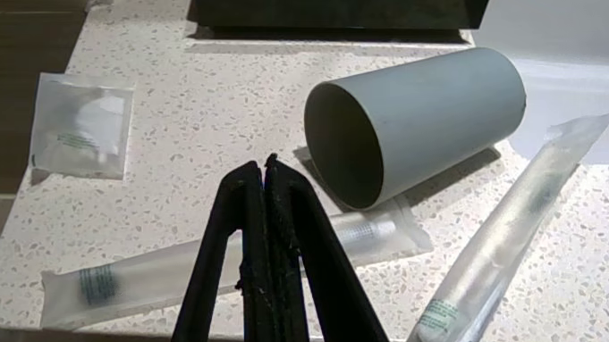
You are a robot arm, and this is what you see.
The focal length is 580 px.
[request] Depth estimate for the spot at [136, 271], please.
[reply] 30.7 centimeters
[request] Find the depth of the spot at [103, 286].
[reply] 29.8 centimeters
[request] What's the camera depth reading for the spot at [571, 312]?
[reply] 31.9 centimeters
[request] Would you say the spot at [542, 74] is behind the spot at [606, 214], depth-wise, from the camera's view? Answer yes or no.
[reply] yes
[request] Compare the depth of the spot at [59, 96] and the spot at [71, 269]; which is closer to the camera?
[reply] the spot at [71, 269]
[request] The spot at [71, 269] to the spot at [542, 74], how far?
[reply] 54.2 centimeters
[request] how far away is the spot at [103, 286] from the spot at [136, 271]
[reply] 2.0 centimeters
